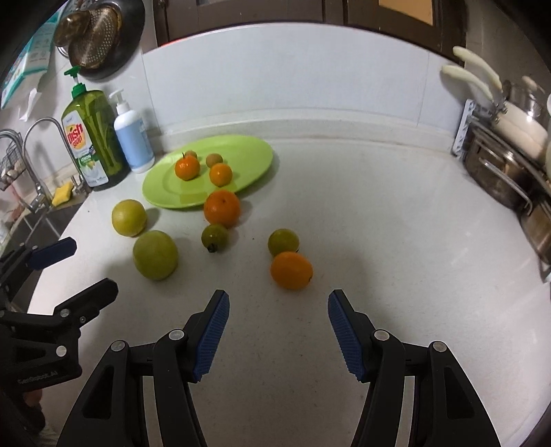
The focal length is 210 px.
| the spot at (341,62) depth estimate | 28.5 centimetres |
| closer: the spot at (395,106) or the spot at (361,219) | the spot at (361,219) |
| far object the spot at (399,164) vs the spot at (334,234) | the spot at (399,164) |
